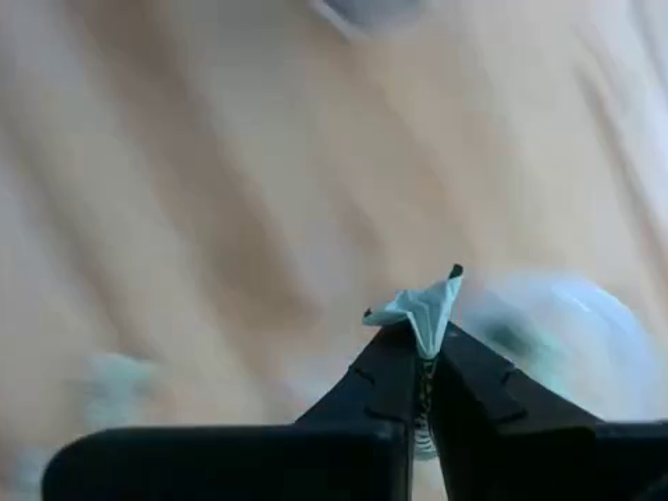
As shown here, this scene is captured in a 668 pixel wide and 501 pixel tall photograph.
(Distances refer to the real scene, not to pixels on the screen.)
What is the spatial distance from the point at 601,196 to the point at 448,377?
0.20 metres

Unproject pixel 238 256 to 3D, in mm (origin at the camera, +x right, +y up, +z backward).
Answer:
(-44, -3, -214)

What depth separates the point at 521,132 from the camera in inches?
8.89

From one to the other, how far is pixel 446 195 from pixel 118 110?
15.6 cm

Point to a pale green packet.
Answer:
(418, 302)

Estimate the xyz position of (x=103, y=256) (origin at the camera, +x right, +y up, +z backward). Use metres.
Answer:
(-0.101, -0.003, -0.209)

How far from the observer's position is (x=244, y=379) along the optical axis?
0.708 ft

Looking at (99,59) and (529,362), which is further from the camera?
(529,362)

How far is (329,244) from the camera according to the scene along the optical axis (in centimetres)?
21.8

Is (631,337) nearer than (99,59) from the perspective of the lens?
No

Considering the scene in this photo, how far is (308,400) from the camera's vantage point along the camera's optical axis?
0.22 meters

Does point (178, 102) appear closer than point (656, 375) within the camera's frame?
Yes

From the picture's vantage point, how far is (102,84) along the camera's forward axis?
20.7 centimetres

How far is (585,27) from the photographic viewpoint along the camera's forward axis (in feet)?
0.75

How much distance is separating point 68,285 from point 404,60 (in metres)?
0.19

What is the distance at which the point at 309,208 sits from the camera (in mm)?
217

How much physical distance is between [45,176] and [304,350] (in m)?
0.14

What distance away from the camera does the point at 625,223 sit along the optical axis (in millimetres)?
232
